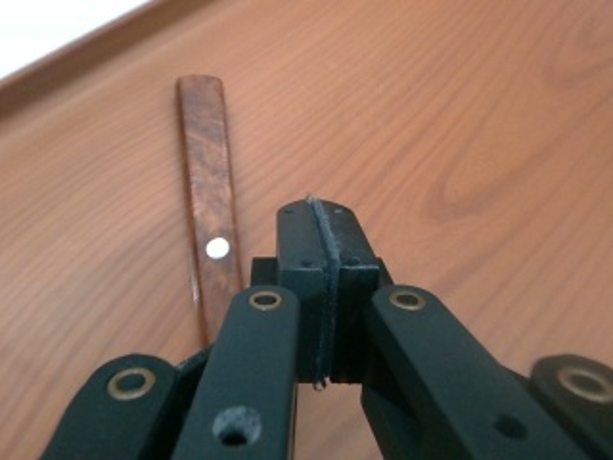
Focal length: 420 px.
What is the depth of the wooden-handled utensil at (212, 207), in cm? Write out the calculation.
Actual size ~ 1.5 cm
Edge pixels: (188, 210), (234, 206)
Size in the image = sqrt((234 - 188)**2 + (210 - 206)**2) = 46 px
Distance from the camera = focal length * actual size / size in the image = 420 * 1.5 / 46 = 13.7 cm
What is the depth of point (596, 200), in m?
0.172
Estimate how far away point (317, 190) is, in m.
0.146
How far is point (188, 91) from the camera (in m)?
0.144
